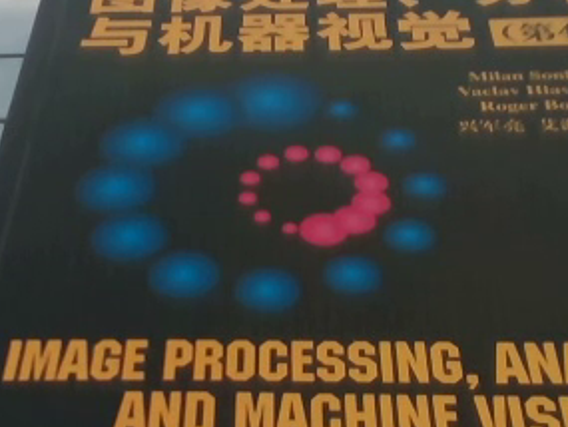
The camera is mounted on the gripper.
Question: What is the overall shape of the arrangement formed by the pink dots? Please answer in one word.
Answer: Ring

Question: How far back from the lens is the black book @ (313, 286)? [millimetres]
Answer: 275 millimetres

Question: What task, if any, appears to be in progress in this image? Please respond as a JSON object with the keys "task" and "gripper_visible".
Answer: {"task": "unclear; the camera is viewing a book cover", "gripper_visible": false}

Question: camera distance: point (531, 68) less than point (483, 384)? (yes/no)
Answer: No

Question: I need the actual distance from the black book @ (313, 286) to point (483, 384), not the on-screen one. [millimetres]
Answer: 46 millimetres

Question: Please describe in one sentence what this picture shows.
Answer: The picture shows a close view of a dark book cover with yellow Chinese and English titles and rings of blue and pink dots.

